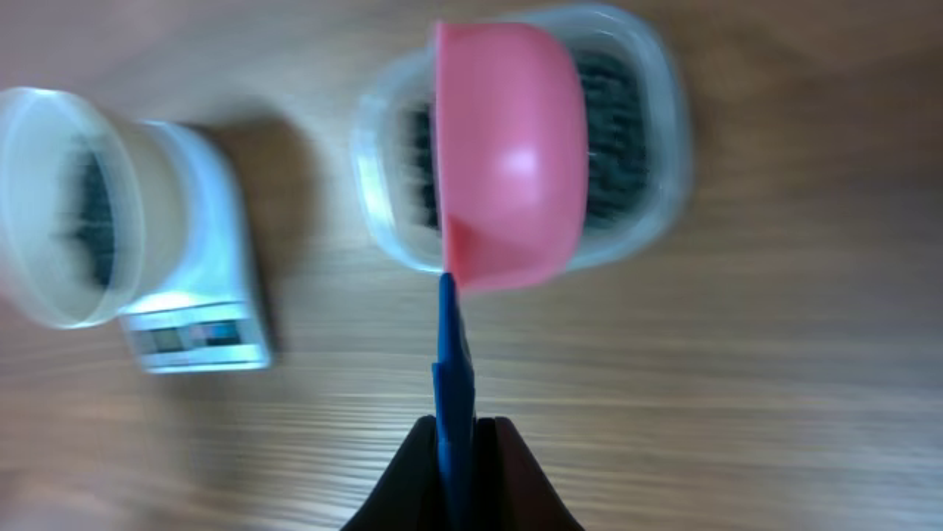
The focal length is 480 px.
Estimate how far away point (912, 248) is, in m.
0.24
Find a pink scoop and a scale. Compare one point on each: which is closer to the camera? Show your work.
Pink scoop: at (512, 167), depth ≈ 13.1 cm
Scale: at (195, 325), depth ≈ 41.5 cm
Compare the depths: 13.1 < 41.5
Answer: pink scoop
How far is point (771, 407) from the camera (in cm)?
27.4
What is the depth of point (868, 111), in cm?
23.4
